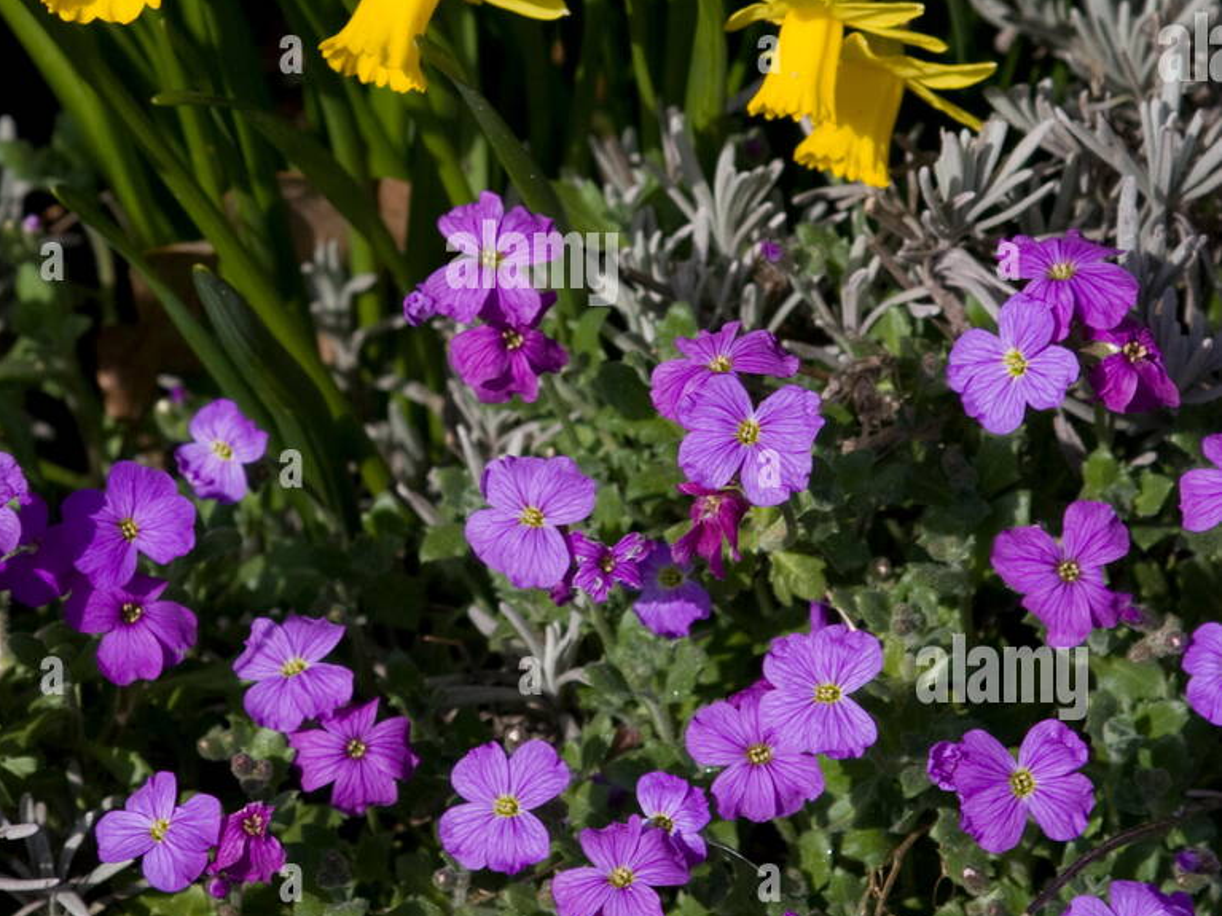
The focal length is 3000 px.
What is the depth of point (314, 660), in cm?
44.8
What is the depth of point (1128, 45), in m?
0.508
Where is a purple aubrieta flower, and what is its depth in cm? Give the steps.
Location: (1017, 786)
Edges: (932, 779), (1092, 787)
Span in pixels = √((1092 − 932)² + (787 − 779)²) = 160 px
Actual span ≈ 2.2 cm
Distance = focal length × actual span / span in pixels = 3000 × 2.2 / 160 = 41.3 cm
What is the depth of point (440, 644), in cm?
51.1
